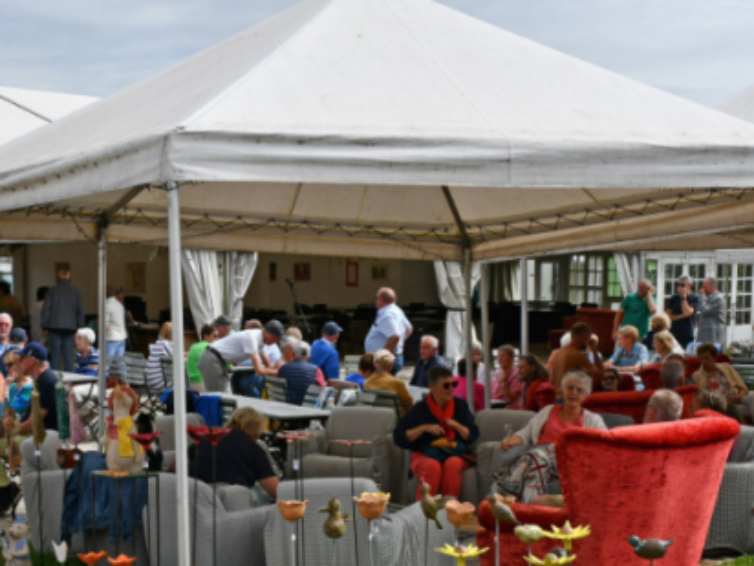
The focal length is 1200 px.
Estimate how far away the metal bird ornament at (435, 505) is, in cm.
431.4
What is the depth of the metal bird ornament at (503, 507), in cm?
404.7
